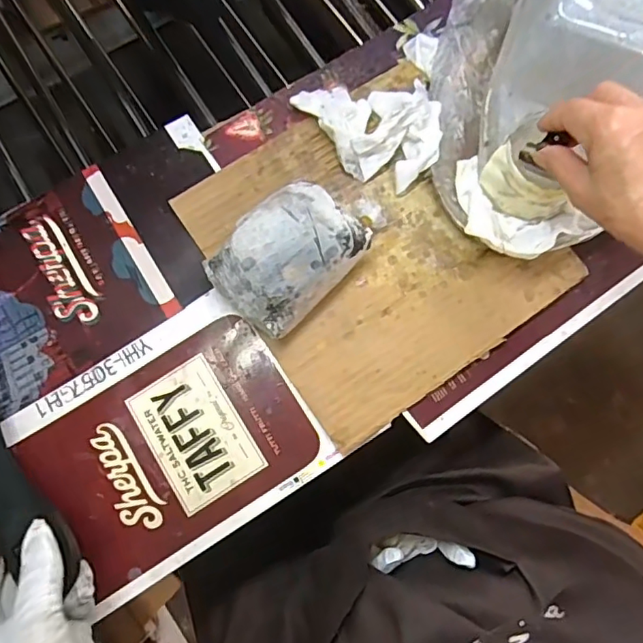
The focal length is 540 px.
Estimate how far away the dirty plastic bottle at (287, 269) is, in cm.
41.7
